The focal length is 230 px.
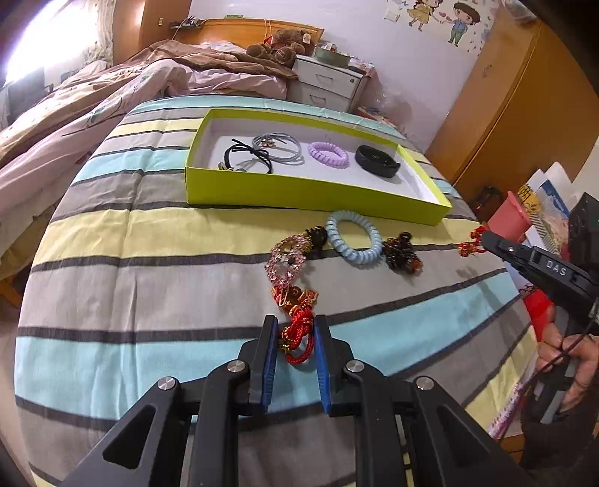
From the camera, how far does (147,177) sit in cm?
16.9

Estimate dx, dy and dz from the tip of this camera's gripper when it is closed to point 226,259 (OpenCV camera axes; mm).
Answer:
(-47, -37, 17)

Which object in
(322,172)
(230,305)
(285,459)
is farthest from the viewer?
(322,172)

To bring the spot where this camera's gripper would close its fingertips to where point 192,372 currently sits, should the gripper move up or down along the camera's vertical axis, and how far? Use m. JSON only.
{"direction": "down", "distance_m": 0.022}

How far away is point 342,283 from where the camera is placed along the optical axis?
16.2 centimetres

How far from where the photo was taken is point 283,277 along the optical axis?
139 millimetres

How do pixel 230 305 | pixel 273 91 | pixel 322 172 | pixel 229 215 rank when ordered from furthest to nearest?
pixel 273 91 > pixel 322 172 > pixel 229 215 > pixel 230 305

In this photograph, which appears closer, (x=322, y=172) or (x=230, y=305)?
(x=230, y=305)

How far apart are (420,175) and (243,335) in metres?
0.295

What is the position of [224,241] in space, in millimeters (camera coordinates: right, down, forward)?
(-51, -15, 155)

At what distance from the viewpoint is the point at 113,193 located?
5.71 inches

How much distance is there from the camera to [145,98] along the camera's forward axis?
0.426 m

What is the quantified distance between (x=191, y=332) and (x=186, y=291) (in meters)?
0.026

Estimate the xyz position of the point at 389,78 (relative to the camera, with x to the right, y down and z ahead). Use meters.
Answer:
(0.645, -1.287, 1.126)

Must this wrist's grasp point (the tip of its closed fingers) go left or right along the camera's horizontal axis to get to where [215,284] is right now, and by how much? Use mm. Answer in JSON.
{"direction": "left", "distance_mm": 50}

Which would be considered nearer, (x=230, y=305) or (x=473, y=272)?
(x=230, y=305)

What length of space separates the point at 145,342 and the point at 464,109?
159.9cm

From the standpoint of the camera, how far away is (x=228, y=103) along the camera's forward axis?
12.44 inches

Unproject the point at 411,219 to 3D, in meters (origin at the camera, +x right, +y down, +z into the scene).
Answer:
(0.125, -0.047, 0.227)

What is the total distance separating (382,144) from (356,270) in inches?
9.48

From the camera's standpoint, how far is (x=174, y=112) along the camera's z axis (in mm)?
266

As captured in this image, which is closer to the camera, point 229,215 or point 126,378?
point 126,378

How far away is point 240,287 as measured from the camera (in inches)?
5.47

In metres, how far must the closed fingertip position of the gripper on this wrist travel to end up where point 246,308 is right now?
0.031

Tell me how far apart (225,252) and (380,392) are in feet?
0.412

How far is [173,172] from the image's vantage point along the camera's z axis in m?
0.181

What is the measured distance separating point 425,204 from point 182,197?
0.230m
